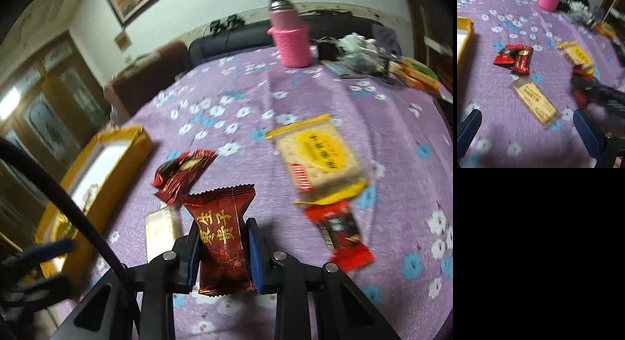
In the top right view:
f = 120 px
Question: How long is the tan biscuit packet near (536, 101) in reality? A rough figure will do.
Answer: 9 cm

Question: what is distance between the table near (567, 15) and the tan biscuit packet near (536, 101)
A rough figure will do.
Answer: 44 cm

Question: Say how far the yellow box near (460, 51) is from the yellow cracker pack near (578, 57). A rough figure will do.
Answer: 24 cm

